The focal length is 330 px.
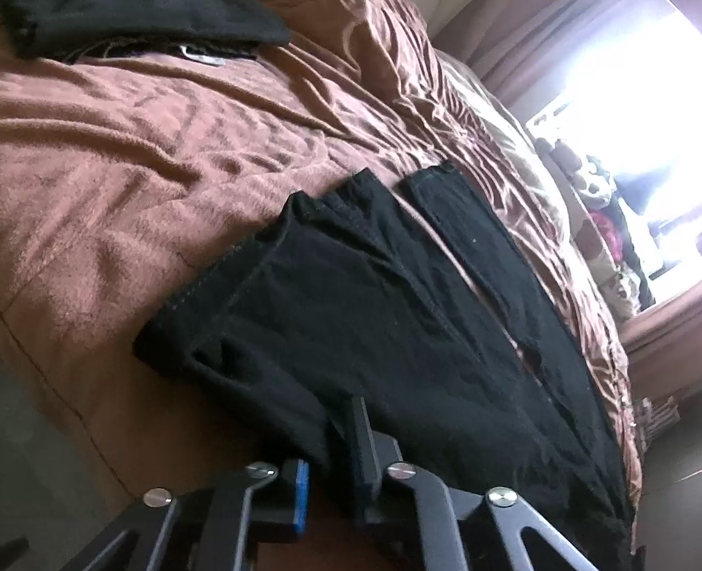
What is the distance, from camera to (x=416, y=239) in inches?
10.39

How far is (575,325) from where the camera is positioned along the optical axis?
54.5cm

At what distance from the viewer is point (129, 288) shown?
0.330 ft

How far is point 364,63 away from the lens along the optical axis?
417mm

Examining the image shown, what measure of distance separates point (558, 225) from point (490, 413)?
0.943 meters

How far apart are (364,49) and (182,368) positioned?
499 millimetres

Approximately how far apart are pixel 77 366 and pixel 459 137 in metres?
0.664

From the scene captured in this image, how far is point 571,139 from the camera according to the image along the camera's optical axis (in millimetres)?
1309

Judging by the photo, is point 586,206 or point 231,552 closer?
point 231,552

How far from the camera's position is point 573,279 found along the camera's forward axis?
0.791m

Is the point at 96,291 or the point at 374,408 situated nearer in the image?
the point at 96,291

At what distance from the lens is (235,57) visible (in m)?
0.272

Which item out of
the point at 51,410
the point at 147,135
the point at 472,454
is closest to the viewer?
the point at 51,410

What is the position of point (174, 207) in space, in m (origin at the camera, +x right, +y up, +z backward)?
(-0.079, 0.037, -0.132)

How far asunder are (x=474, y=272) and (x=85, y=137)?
32.3 cm

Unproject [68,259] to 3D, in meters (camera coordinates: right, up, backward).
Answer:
(-0.102, 0.013, -0.088)

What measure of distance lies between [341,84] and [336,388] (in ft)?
1.349

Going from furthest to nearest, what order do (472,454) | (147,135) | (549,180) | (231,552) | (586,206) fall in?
(586,206), (549,180), (472,454), (147,135), (231,552)

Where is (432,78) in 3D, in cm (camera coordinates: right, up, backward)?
(20.9, 51.2, -68.3)

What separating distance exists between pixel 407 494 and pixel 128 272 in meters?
0.117

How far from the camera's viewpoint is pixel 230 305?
0.405 feet

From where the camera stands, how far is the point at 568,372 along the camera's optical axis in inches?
15.36

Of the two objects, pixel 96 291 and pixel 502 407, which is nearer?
pixel 96 291
